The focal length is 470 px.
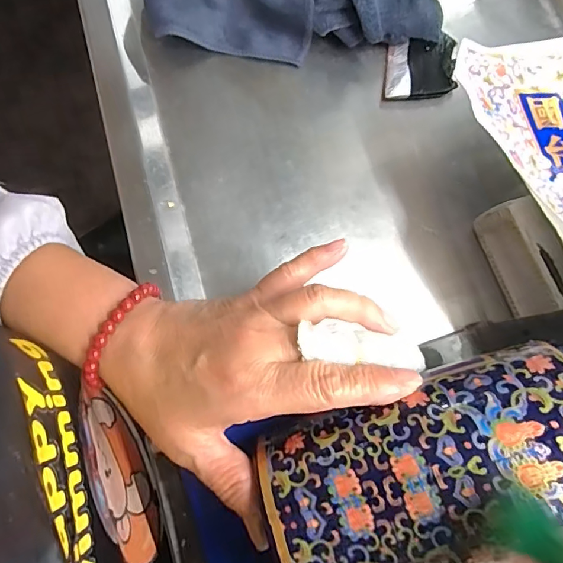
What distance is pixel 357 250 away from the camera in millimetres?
364

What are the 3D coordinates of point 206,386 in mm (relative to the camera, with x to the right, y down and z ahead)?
(-36, 48, 226)

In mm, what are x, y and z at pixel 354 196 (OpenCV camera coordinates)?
(55, -67, 366)

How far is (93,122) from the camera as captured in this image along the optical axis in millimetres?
952

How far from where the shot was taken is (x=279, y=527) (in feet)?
0.72

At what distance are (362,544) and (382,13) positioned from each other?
14.38 inches

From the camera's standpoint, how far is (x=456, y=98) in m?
0.41

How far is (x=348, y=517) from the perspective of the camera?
0.21m

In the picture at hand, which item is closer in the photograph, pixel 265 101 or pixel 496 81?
pixel 496 81

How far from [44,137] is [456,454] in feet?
3.24

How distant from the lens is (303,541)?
216mm

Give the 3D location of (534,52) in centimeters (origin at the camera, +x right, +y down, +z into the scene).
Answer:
(17.4, -16.0, 33.1)

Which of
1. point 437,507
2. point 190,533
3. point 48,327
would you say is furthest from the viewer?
point 190,533

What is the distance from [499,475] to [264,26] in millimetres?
350

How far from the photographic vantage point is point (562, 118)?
1.109ft

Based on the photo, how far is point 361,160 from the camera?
1.228 ft

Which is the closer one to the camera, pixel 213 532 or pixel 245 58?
pixel 213 532

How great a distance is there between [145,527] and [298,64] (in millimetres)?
364

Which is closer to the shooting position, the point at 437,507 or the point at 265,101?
the point at 437,507

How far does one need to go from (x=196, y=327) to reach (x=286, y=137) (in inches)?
7.60

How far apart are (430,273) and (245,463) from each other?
283mm

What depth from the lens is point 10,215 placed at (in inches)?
10.07

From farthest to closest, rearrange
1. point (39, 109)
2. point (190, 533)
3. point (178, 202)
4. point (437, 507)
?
1. point (39, 109)
2. point (178, 202)
3. point (190, 533)
4. point (437, 507)
